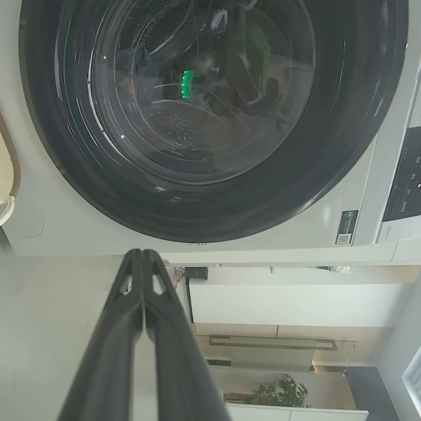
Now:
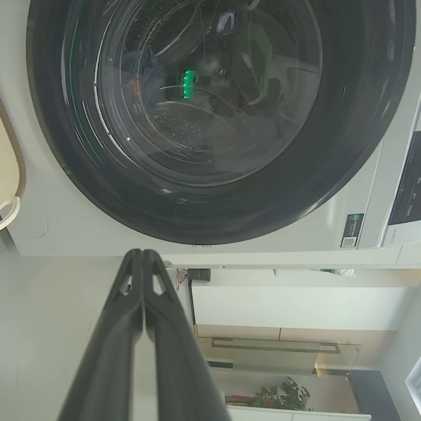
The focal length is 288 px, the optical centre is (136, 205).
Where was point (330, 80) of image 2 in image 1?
[324, 77]
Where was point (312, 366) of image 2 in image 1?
[309, 363]
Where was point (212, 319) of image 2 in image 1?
[210, 317]
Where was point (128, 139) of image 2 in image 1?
[122, 137]
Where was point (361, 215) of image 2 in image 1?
[356, 212]
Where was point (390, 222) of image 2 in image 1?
[385, 218]
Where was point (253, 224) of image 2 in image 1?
[248, 221]
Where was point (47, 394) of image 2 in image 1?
[44, 394]
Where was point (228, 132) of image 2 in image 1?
[222, 130]
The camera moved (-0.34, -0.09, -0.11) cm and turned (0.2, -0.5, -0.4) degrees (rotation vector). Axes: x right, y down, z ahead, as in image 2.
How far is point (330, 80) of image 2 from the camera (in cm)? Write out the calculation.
Same point in image 1: (324, 77)
Lens distortion: too large to triangulate
Depth by eye ≈ 32.3 cm
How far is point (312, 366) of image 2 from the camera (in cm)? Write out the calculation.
Same point in image 1: (309, 363)
Lens distortion: small
With the camera's turn undone = (309, 363) rotated by (-0.2, 0.5, 0.4) degrees = (312, 366)
Shift in x = 312 - 312 = 0 px, too small to triangulate
Depth by eye ≈ 317.3 cm
